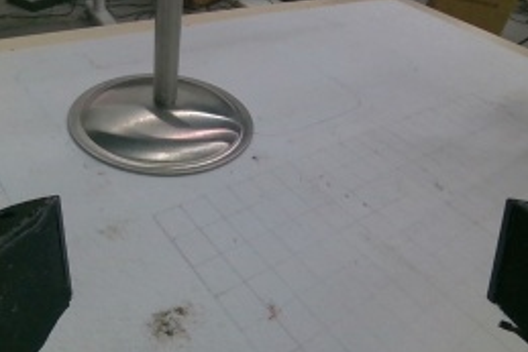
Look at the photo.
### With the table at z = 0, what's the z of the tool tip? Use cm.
12.6 centimeters.

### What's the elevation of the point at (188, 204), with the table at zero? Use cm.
0.0 centimeters.

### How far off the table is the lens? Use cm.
20.5 centimeters.

